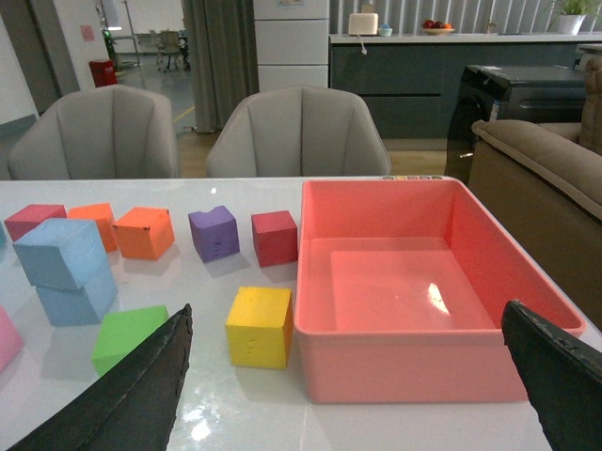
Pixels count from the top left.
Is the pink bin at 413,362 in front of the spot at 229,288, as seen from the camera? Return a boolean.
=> true
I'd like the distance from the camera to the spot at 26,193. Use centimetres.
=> about 84.0 cm
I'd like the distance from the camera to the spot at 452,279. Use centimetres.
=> about 52.7 cm
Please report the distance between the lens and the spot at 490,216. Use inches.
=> about 18.5 in
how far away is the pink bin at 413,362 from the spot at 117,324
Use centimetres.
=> about 29.1 cm
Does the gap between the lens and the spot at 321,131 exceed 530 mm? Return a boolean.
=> true
